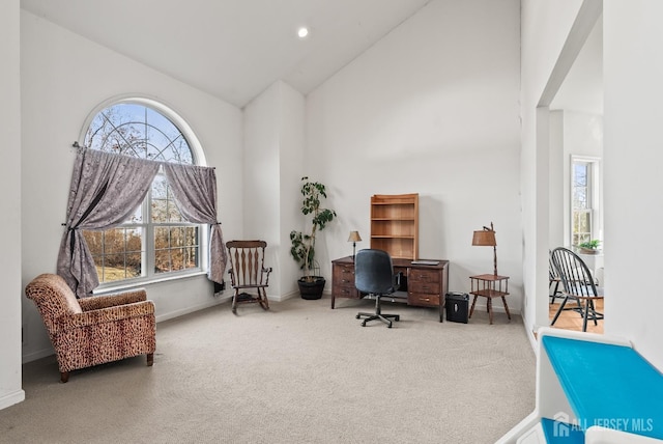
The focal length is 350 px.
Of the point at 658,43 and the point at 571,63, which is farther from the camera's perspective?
the point at 571,63

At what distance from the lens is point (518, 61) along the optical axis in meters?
4.57

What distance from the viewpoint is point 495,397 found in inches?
95.3

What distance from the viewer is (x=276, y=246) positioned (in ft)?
17.4

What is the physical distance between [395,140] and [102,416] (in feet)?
15.2

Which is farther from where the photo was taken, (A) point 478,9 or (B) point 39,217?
(A) point 478,9

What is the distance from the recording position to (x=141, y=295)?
11.4 ft

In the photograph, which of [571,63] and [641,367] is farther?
[571,63]

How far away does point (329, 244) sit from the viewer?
5.72 meters

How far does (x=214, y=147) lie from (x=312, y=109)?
5.87 feet

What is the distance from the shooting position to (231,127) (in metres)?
5.38

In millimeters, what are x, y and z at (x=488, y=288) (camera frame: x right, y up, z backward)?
(1958, -834, -4355)

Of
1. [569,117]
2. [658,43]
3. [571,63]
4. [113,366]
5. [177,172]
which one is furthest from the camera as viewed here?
[569,117]

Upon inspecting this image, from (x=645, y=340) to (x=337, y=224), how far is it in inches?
182

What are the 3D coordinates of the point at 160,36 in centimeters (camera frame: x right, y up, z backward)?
(-187, 202, -381)

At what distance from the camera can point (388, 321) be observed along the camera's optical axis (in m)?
4.07

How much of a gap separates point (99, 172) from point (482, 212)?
4.62 metres

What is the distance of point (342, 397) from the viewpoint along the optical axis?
2.44 meters

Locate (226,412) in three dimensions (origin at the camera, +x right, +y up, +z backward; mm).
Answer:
(-682, -1233, -2264)

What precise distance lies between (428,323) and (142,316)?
305 centimetres

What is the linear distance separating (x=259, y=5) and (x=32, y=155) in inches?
108

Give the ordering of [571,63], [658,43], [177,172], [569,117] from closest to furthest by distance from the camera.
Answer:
[658,43] < [571,63] < [177,172] < [569,117]

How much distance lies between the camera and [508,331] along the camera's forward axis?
3.86m
